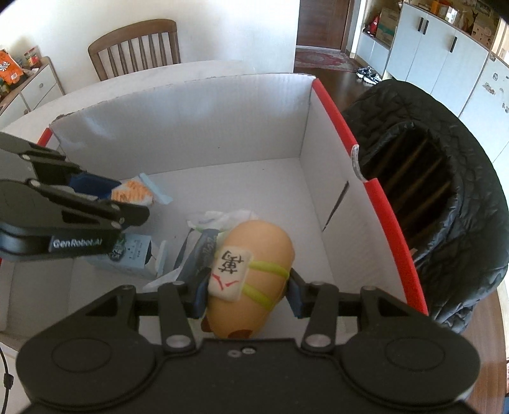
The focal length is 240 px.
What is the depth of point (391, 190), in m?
0.498
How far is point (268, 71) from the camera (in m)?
1.071
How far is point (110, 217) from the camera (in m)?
0.131
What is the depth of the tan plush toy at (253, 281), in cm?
12.3
